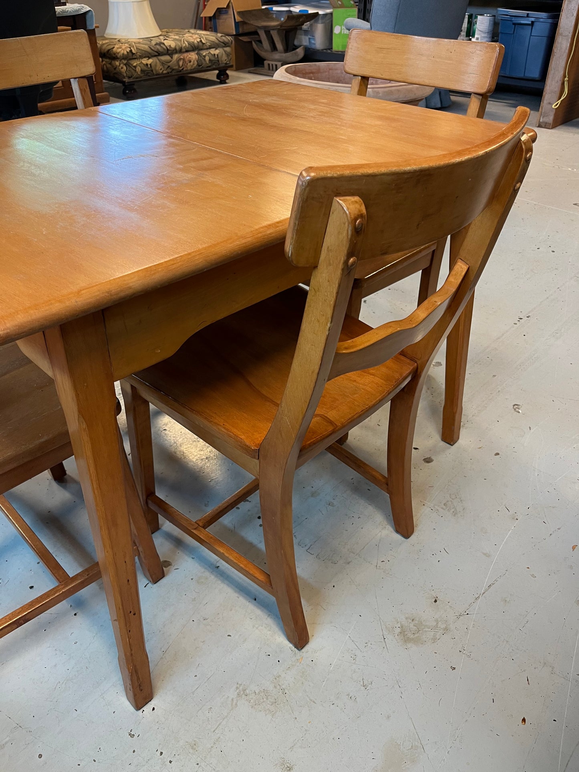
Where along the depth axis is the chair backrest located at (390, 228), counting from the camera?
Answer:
1.03 m
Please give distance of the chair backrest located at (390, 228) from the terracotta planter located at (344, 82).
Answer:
1.97 m
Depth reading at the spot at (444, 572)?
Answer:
1.56 m
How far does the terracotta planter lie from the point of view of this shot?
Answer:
2.82 m
